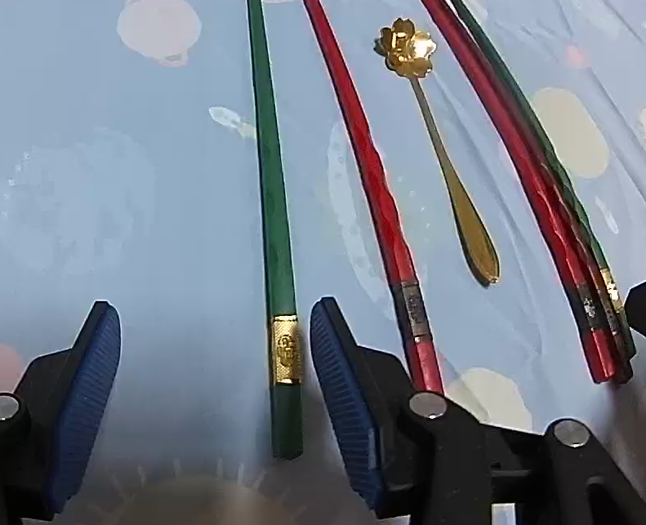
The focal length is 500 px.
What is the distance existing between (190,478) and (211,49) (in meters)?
0.151

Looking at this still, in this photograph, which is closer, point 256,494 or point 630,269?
point 256,494

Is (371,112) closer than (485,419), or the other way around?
(485,419)

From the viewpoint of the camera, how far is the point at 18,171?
13.6 cm

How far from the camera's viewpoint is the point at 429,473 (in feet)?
0.240

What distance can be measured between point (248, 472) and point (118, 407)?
38 mm

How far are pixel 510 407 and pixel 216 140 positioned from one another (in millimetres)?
135

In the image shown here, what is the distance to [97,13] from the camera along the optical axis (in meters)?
0.169

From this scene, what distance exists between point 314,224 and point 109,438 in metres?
0.089

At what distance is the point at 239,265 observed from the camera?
5.81 inches

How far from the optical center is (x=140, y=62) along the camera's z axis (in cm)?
16.6

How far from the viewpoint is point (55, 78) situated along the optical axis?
15.2 centimetres

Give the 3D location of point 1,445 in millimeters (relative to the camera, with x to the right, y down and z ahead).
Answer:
(-49, 32, 65)

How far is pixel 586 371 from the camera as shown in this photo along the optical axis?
173mm

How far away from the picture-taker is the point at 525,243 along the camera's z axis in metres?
0.186

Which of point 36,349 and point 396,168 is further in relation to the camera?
point 396,168

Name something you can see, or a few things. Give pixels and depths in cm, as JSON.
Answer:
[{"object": "green chopstick", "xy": [267, 171], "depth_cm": 16.3}, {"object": "red chopstick", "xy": [366, 151], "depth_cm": 17.7}]

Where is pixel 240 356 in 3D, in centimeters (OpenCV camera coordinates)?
(-2.2, 2.6, 13.8)
